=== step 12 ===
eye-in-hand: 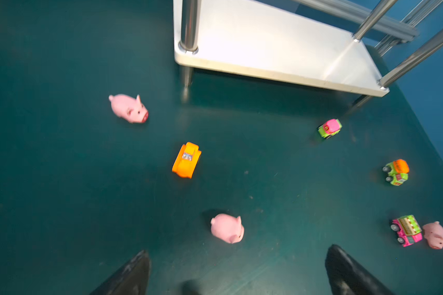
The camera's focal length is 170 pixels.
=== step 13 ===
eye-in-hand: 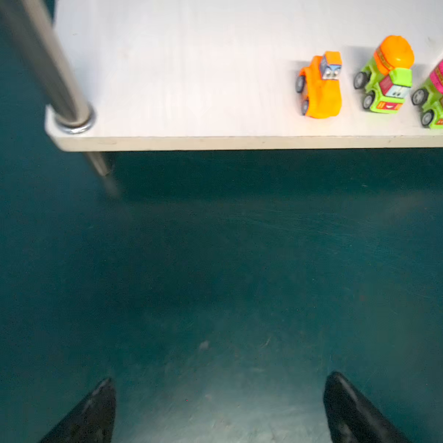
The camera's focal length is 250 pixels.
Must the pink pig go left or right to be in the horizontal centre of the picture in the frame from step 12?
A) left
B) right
B
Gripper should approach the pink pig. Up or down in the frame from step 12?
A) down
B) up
B
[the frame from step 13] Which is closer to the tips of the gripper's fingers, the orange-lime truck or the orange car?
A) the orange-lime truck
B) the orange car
B
